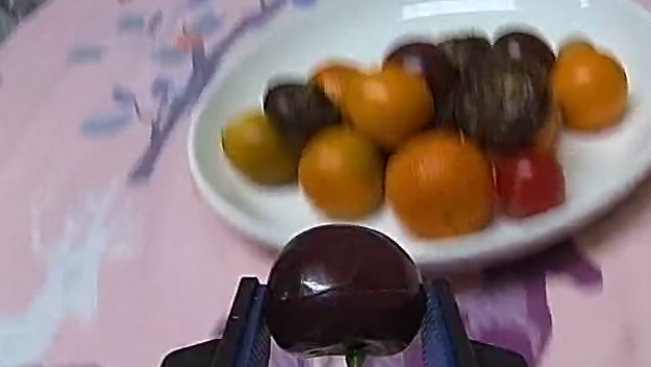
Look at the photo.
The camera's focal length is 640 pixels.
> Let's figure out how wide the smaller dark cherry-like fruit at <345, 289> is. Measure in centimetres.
I'd estimate 2.9 cm.
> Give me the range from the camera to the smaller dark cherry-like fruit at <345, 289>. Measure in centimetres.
Its depth is about 11.1 cm.
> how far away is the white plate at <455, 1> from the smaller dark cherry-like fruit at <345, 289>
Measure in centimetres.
About 32.8 cm, straight-line.
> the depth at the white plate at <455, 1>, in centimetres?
Estimated at 41.0 cm.
